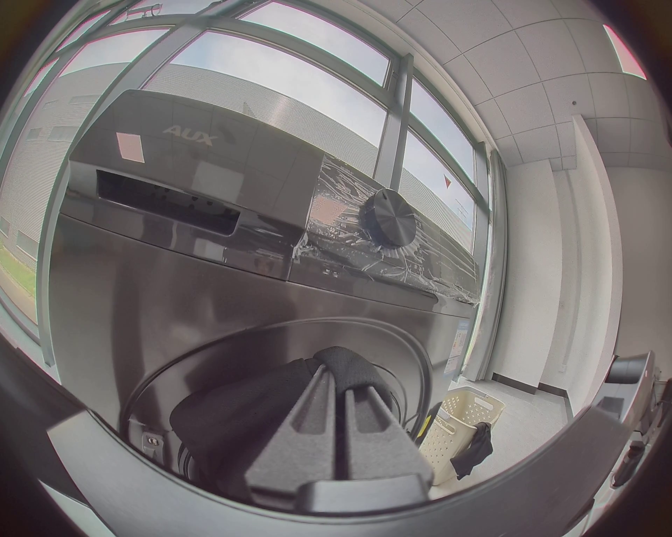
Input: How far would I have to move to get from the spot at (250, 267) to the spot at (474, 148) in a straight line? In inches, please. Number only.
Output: 119
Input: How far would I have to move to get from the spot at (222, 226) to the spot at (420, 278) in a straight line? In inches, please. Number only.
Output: 8
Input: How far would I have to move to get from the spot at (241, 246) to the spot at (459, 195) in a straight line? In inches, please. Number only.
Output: 82
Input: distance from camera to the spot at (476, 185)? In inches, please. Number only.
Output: 70
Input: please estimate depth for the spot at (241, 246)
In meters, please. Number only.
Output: 0.11
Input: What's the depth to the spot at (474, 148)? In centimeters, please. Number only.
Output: 179
